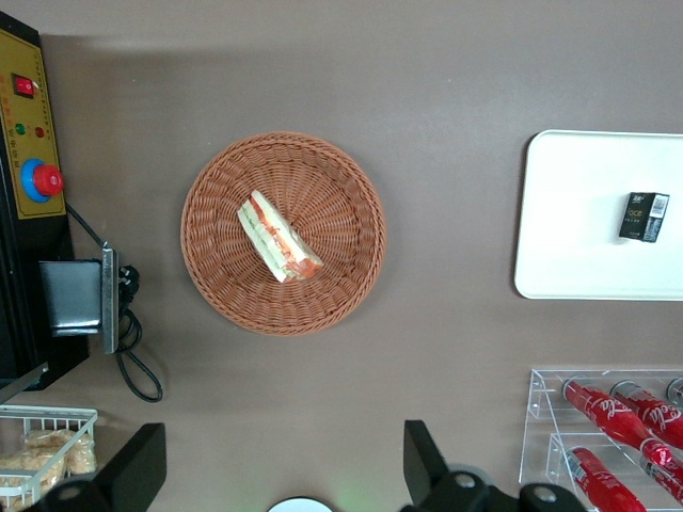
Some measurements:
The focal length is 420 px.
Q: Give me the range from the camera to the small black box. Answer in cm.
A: 62.9 cm.
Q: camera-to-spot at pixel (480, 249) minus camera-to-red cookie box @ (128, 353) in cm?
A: I can't spot any red cookie box.
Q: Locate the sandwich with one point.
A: (281, 237)
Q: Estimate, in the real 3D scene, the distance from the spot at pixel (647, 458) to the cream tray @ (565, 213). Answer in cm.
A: 36.1 cm.
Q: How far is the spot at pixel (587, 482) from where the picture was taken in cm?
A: 61.1 cm.
